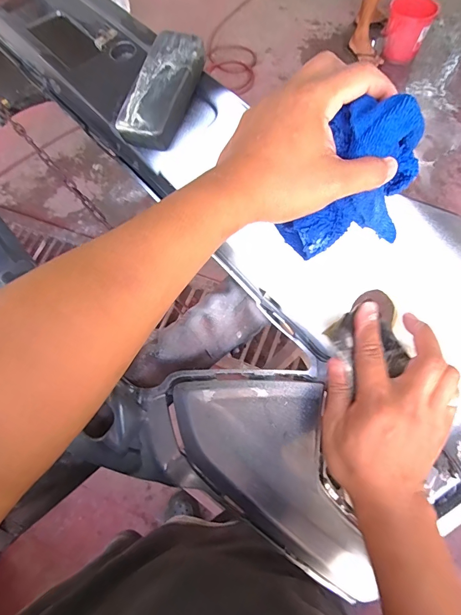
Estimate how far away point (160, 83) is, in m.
0.319
